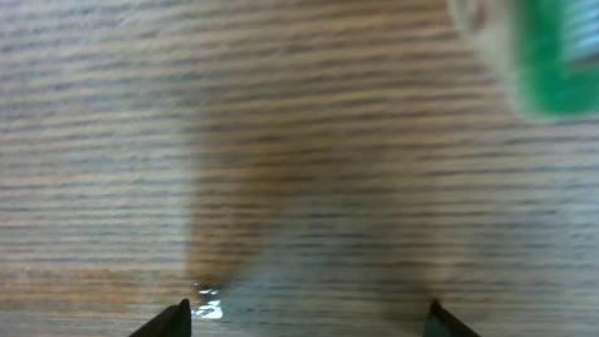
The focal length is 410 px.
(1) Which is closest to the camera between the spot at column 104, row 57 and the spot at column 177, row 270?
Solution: the spot at column 104, row 57
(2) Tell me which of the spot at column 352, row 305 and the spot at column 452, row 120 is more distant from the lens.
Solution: the spot at column 352, row 305
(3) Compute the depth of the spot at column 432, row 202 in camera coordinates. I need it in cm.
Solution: 7.7 cm
